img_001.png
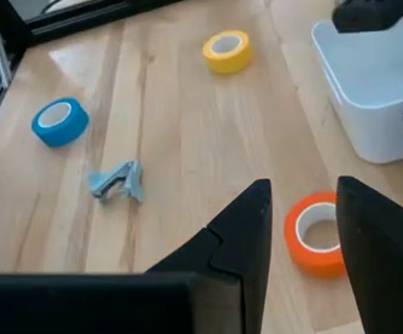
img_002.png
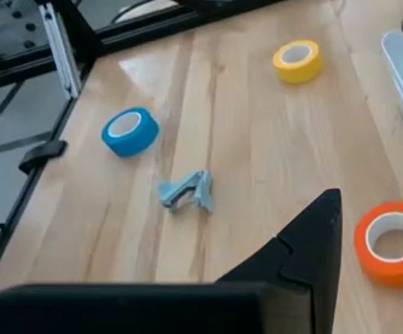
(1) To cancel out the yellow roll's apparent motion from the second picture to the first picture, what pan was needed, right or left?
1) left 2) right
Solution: 1
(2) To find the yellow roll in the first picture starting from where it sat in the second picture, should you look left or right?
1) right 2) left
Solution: 2
